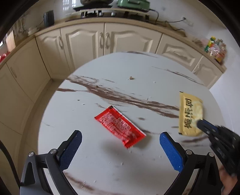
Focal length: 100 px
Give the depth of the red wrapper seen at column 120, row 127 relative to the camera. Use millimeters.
Roughly 152 millimeters

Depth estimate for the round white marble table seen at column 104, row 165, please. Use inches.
Roughly 4.7 inches

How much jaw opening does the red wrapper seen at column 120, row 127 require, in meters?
Roughly 0.034 meters

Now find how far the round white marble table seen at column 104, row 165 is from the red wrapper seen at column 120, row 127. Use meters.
Roughly 0.063 meters

